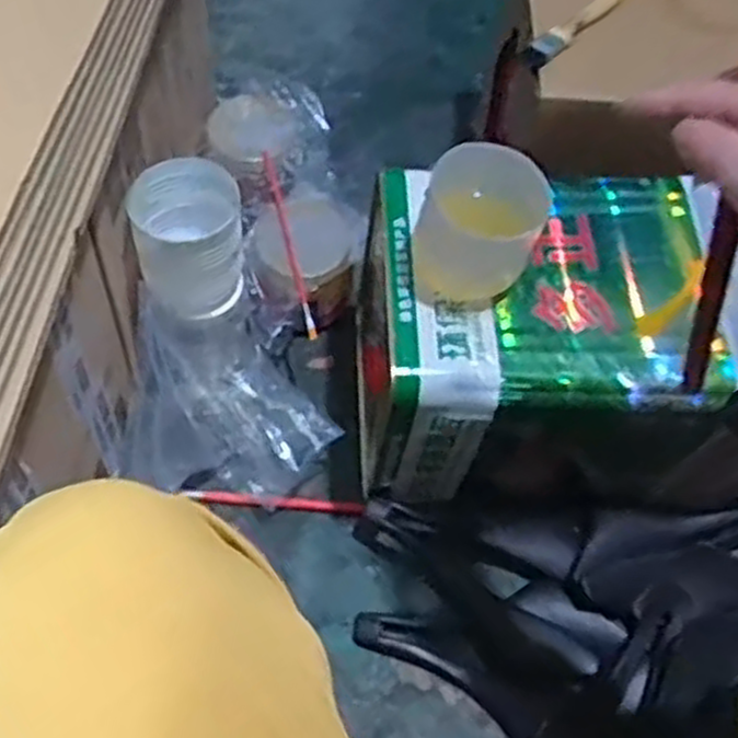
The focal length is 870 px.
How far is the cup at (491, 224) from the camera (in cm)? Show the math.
Edges: (479, 142), (479, 306)
True size ≈ 12.4 cm
Size in the image = 306 - 142 = 164 px
Depth = focal length · true size / size in the image = 870 · 12.4 / 164 = 65.8 cm
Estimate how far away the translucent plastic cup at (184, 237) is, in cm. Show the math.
Edges: (186, 156), (186, 319)
True size ≈ 14.4 cm
Size in the image = 319 - 156 = 163 px
Depth = focal length · true size / size in the image = 870 · 14.4 / 163 = 76.9 cm
